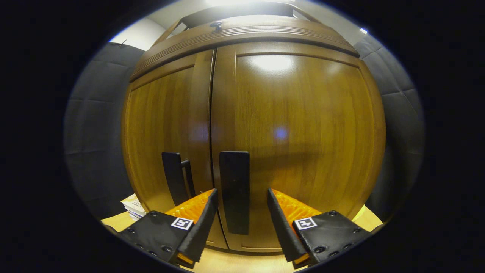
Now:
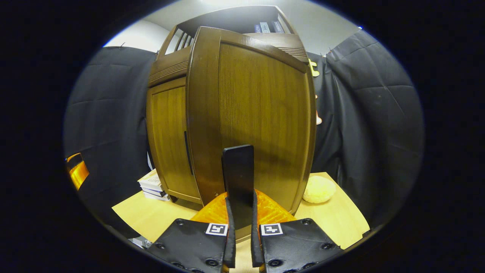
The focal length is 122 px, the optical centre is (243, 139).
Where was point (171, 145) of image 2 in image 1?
[149, 171]
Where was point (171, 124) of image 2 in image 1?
[147, 136]
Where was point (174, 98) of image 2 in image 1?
[155, 93]
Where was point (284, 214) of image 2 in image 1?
on the gripper
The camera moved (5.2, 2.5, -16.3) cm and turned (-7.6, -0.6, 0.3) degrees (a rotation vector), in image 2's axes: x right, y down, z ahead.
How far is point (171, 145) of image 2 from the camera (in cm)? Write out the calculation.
Same point in image 1: (149, 171)
Lens distortion: too large to triangulate
Estimated depth ≈ 36.3 cm
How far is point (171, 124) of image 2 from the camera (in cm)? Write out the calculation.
Same point in image 1: (147, 136)
Lens distortion: too large to triangulate
Estimated depth ≈ 34.4 cm
